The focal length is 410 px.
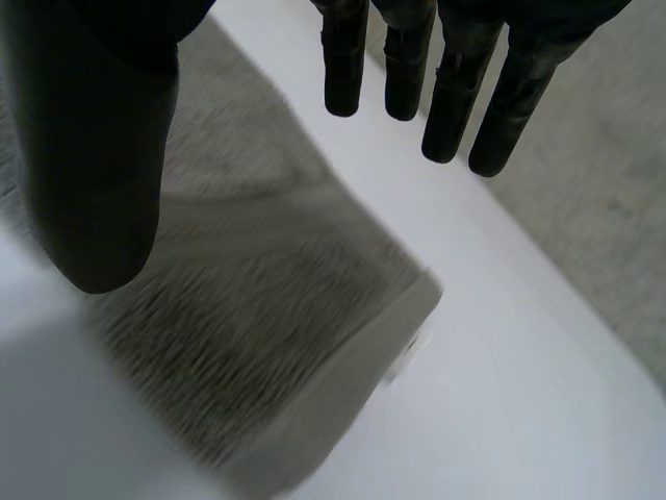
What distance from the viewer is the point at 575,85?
513 millimetres

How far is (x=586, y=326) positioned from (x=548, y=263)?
0.097m

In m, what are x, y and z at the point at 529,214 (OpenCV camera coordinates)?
(0.283, -0.046, 0.578)

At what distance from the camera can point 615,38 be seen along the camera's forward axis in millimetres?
481

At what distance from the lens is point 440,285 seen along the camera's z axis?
1.226 ft

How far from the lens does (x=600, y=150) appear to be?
51.5 cm

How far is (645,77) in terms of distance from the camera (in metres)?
0.476

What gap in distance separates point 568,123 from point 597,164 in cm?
6.4

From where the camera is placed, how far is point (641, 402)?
483 millimetres

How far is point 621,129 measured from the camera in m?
0.499

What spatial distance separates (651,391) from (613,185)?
0.881ft

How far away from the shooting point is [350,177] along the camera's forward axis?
396mm

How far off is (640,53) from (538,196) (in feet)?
0.638

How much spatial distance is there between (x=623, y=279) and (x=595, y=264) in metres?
0.038

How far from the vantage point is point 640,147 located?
49.4cm

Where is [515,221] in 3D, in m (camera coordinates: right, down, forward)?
(0.267, -0.036, 0.585)

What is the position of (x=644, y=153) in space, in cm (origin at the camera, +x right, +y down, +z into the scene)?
(38.3, -11.3, 49.4)

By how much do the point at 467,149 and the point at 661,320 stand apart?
336 millimetres
